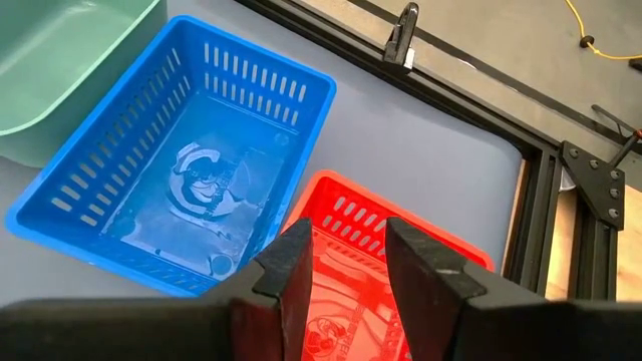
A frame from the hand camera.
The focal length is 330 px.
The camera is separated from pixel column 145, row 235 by 8in.
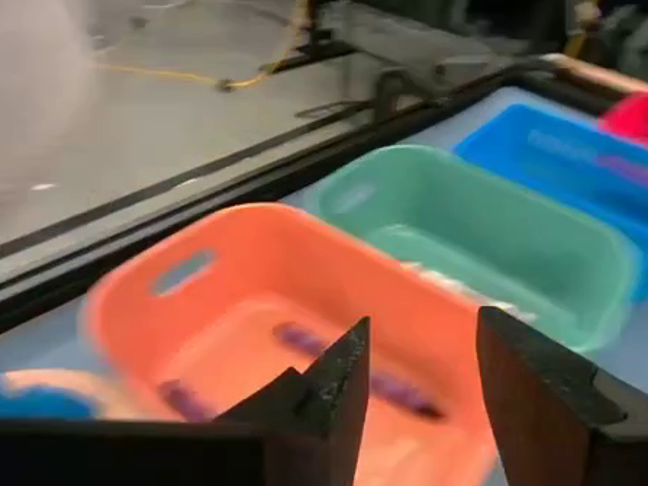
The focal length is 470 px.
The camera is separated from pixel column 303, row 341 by 9in.
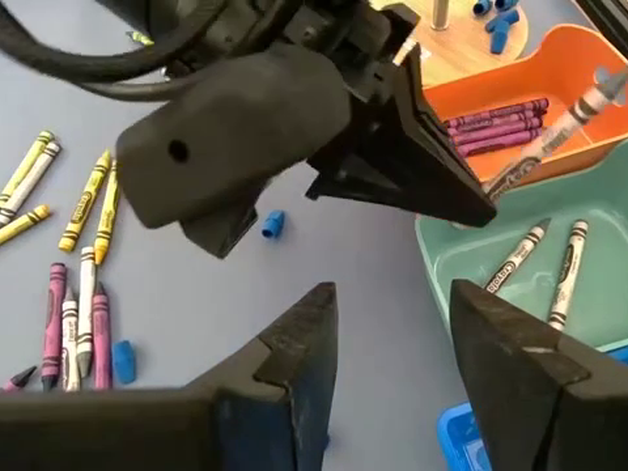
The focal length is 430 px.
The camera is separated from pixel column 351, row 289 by 11in.
